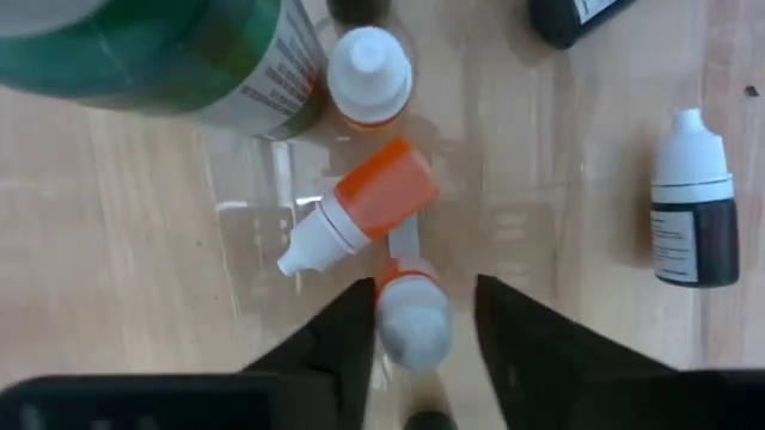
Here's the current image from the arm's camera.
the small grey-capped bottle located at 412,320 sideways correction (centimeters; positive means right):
-0.4
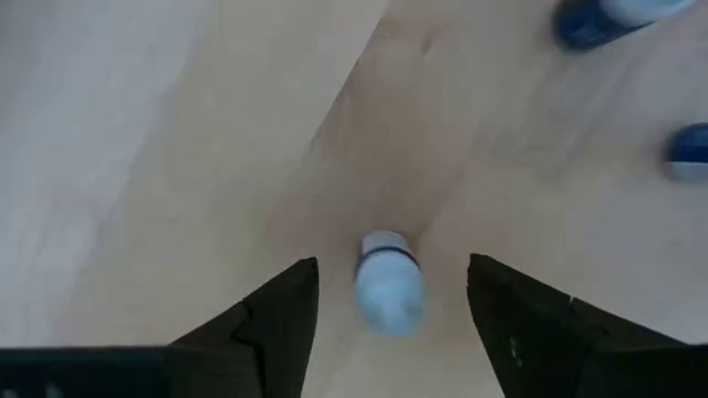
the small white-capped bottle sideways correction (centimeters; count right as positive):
-0.3
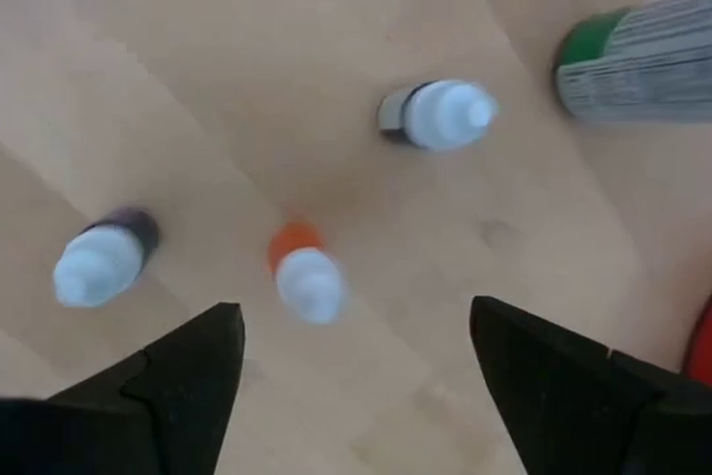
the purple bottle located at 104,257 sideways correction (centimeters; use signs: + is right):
-6.5
